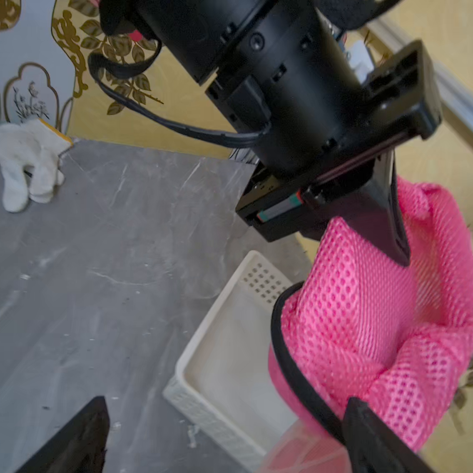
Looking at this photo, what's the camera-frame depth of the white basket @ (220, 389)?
0.420 meters.

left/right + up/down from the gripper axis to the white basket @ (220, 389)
0.005 meters to the left / 0.272 meters down.

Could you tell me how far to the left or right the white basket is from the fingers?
0.005 meters to the left.

